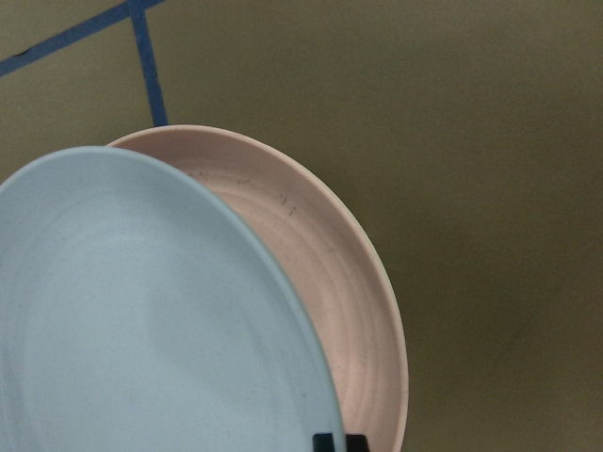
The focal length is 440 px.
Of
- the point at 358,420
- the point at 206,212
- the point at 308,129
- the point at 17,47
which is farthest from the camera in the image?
the point at 17,47

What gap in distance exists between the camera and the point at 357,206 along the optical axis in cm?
22.2

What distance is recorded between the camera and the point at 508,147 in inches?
7.84

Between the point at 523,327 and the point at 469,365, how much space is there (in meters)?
0.031

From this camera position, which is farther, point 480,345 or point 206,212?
point 480,345

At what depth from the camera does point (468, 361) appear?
0.685ft

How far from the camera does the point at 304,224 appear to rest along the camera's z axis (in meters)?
0.209

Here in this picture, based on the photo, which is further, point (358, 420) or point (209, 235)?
point (358, 420)

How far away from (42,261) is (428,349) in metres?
0.192

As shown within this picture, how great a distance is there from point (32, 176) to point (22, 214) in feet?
0.072

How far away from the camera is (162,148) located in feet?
0.720

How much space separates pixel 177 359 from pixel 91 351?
0.048 metres

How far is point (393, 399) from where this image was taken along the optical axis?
0.185 metres

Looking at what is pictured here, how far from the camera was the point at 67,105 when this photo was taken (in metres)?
0.278

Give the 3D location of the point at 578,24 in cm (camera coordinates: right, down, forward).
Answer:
(11.9, -8.7, 18.8)

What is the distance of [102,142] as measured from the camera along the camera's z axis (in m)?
0.271

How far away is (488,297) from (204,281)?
0.131 meters

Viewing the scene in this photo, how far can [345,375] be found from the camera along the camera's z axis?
20.6 cm

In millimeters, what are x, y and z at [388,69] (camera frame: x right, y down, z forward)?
(42, -76, 214)

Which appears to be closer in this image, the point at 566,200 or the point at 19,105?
the point at 566,200

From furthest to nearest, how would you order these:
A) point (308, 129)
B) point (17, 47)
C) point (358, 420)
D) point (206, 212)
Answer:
point (17, 47), point (308, 129), point (358, 420), point (206, 212)

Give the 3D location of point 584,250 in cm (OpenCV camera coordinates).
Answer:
(12.4, 1.2, 19.2)

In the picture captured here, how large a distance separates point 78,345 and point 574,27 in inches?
10.51
